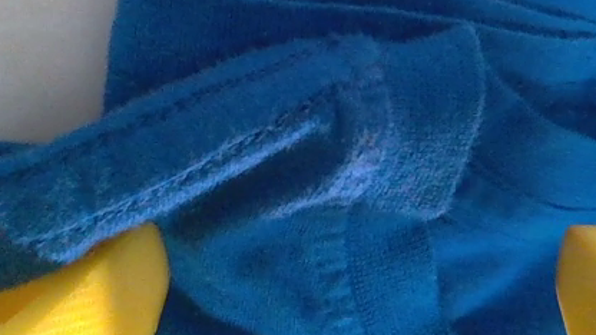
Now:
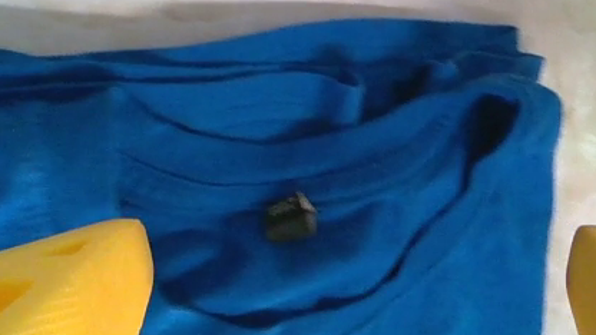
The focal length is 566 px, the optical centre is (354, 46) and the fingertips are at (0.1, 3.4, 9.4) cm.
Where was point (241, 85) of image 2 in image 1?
[586, 51]
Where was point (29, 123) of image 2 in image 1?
[370, 73]
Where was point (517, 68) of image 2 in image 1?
out of view
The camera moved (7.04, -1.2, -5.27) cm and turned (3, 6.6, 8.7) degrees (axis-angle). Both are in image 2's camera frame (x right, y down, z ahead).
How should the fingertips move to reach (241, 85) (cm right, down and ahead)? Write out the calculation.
Match in image 1: (586, 51)
Lens distortion: small
Corrected for the turn = (586, 51) rotated by (-3, -6.6, -8.7) degrees = (514, 51)
Disparity in x = 514 - 241 = 273 px
Pixels from centre = 514 - 354 = 160 px
Depth = (focal length × move right - pixels from centre × move ahead) / disparity = (566 × 7.04 - 160 × (-5.27)) / 273 = (3984.64 - (-843.2)) / 273 = 4827.84 / 273 = 17.7 cm
Right of the camera = (x - centre x) × depth / focal length = (241 - 354) × 17.7 / 566 = -3.5 cm
Down from the camera = (y - centre y) × depth / focal length = (85 - 46) × 17.7 / 566 = 1.2 cm
Offset = (right, down, depth) - fingertips = (-3.5, 1.2, 17.7) - (0.1, 3.4, 9.4) = (-3.6, -2.2, 8.3) cm
If I closed now, would that point be between the fingertips? no
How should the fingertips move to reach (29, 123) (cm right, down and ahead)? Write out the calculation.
Match in image 1: (370, 73)
Lens distortion: small
Corrected for the turn = (370, 73) rotated by (-3, -6.6, -8.7) degrees = (311, 105)
Disparity in x = 311 - 29 = 282 px
Pixels from centre = 311 - 354 = -43 px
Depth = (focal length × move right - pixels from centre × move ahead) / disparity = (566 × 7.04 - (-43) × (-5.27)) / 282 = (3984.64 - 226.61) / 282 = 3758.03 / 282 = 13.3 cm
Right of the camera = (x - centre x) × depth / focal length = (29 - 354) × 13.3 / 566 = -7.6 cm
Down from the camera = (y - centre y) × depth / focal length = (123 - 46) × 13.3 / 566 = 1.8 cm
Offset = (right, down, depth) - fingertips = (-7.6, 1.8, 13.3) - (0.1, 3.4, 9.4) = (-7.7, -1.6, 3.9) cm
If I closed now, would that point be between the fingertips? no
